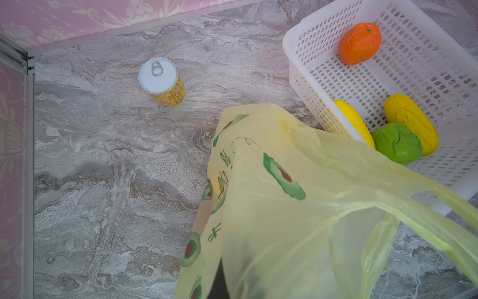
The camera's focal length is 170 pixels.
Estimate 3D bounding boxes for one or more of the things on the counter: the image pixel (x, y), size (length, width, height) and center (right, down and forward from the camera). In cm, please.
yellow tin can: [159, 77], [8.2, 7.0, 6.1], [-15.3, -12.3, 34.9] cm

